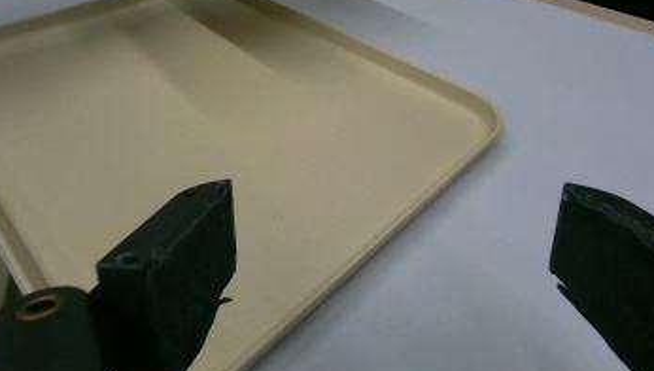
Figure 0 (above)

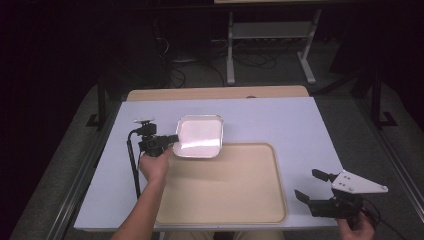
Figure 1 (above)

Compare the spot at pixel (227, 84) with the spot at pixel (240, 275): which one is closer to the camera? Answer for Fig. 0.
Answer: The spot at pixel (240, 275)
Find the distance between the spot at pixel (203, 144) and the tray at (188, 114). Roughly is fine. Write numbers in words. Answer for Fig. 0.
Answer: Four centimetres
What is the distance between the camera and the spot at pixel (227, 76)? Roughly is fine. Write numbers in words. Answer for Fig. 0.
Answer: Thirty-two centimetres
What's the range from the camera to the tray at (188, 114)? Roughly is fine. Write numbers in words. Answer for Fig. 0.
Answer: Twenty-nine centimetres
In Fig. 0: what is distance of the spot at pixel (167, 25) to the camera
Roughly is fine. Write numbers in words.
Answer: Thirty-eight centimetres
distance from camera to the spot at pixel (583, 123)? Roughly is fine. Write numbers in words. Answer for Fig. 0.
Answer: Twenty-seven centimetres
